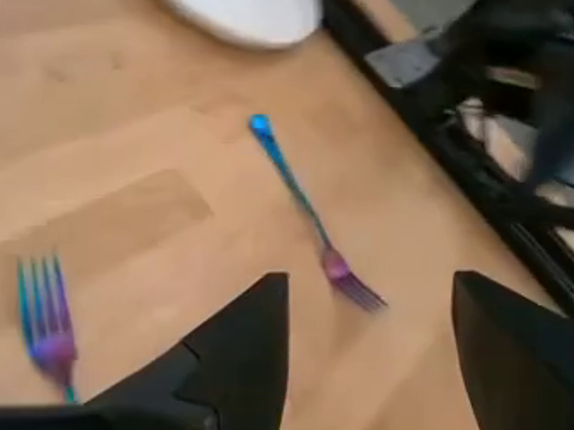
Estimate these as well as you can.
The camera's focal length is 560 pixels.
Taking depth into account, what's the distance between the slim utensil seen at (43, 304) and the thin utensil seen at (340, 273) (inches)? Roughly 8.7 in.
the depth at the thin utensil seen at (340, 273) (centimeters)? Roughly 45.0 cm.
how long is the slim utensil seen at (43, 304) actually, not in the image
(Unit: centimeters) Roughly 7.4 cm.
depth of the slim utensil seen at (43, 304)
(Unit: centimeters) Roughly 31.3 cm.
